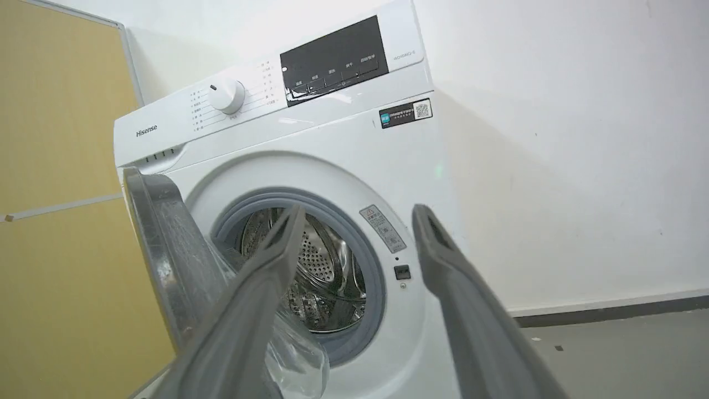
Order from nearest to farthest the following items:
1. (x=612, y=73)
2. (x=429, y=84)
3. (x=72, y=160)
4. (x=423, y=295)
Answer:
(x=429, y=84) → (x=423, y=295) → (x=612, y=73) → (x=72, y=160)

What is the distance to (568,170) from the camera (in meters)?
0.73

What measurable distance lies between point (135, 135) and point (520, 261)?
1011 millimetres

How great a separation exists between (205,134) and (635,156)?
1.01m

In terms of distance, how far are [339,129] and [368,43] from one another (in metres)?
0.12

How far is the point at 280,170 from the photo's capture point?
1.426 feet

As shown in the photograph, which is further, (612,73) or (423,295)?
(612,73)

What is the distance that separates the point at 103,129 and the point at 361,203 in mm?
1052

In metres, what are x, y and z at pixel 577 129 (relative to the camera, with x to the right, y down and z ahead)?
(0.597, -0.182, 0.703)

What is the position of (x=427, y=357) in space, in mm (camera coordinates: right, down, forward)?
(114, 243, 411)

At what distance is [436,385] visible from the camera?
0.42 meters

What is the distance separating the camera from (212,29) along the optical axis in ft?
2.95

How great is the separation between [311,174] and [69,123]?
96.1cm

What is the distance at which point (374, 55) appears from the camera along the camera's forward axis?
0.35m

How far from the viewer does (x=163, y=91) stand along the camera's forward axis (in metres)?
1.00

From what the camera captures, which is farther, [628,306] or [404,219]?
[628,306]

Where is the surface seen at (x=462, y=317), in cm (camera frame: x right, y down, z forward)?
(2.7, 2.9, 6.6)

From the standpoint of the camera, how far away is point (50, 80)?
790 mm

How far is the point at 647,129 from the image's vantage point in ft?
2.17

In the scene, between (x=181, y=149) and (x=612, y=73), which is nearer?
(x=181, y=149)

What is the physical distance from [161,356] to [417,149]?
4.114 ft

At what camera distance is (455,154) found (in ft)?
2.60

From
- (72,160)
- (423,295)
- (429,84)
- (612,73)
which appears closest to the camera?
(429,84)
